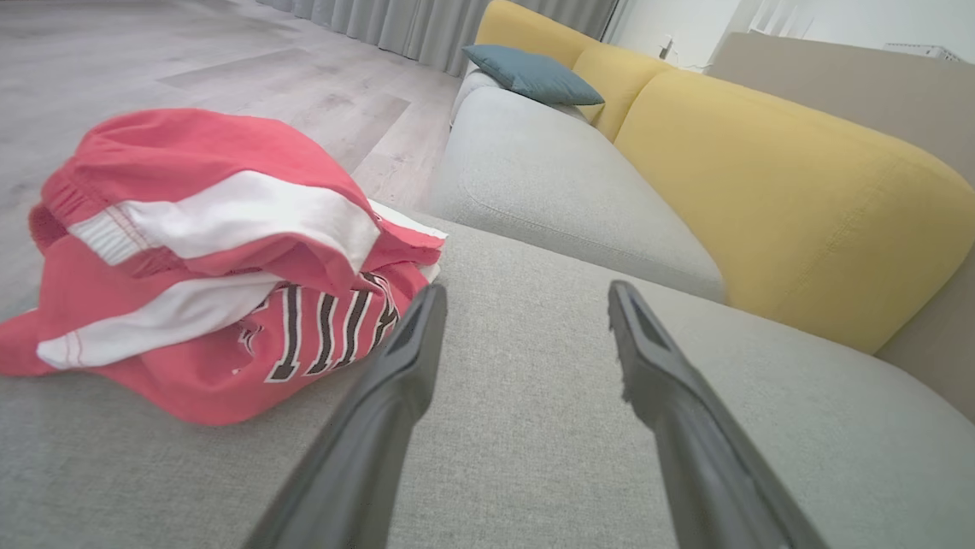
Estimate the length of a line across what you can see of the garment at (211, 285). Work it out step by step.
Real span ≈ 15.7 cm
Edge pixels: (178, 416), (254, 118)
Span in the image = sqrt((254 - 178)^2 + (416 - 118)^2) = 308 px
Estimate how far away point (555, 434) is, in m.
0.269
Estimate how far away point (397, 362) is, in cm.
7.9
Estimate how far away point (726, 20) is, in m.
1.733
